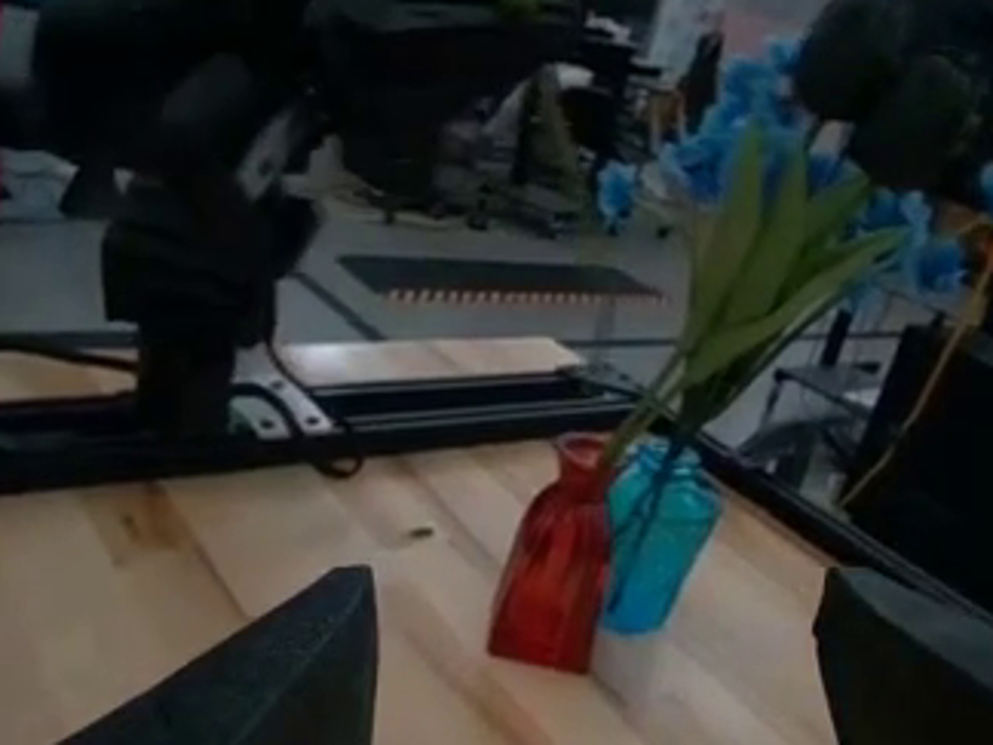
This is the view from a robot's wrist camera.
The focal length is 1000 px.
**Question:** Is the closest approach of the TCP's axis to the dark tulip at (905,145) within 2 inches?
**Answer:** no

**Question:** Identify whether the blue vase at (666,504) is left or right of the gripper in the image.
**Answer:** right

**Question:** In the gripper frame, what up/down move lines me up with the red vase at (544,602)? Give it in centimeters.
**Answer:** down by 19 centimeters

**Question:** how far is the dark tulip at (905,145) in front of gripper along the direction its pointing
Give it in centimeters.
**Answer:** around 24 centimeters

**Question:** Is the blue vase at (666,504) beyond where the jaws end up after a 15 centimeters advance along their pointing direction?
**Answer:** yes

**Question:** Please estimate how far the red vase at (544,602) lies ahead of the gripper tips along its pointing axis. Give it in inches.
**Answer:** around 13 inches

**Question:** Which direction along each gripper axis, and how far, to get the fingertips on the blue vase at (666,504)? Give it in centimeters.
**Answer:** right by 7 centimeters; down by 16 centimeters; forward by 38 centimeters

